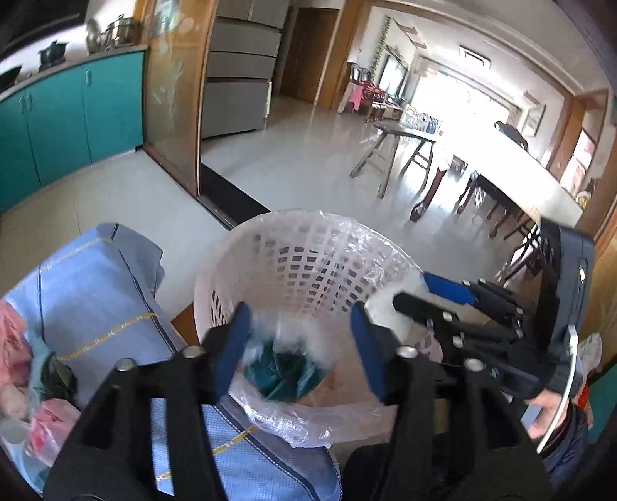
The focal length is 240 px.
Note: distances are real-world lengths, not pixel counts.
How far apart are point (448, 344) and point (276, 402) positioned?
0.403ft

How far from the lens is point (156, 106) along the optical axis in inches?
40.60

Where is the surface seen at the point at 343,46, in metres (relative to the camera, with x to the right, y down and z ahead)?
(0.749, -3.410, 2.888)

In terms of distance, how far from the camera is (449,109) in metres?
3.622

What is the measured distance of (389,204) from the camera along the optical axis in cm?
148.5

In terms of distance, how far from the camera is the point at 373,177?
1.741m

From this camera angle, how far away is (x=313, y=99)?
3753 mm

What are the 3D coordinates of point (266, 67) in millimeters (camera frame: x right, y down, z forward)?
(-270, -1478, 1514)

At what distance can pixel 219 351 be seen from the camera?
0.076 meters

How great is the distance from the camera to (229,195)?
114.1cm

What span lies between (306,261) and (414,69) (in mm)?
5789

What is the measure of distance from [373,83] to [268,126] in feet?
9.810

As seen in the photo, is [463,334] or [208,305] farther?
[208,305]

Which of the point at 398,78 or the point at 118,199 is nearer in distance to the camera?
the point at 118,199

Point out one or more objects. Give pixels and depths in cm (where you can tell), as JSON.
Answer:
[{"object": "white lattice waste basket", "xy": [309, 262], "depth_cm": 36.3}, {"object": "blue tablecloth", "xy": [96, 285], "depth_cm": 21.3}, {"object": "grey-green plastic wrapper", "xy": [285, 366]}]

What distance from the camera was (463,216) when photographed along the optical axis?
5.756 ft

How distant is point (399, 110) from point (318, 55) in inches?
84.84

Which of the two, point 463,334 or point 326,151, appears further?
point 326,151
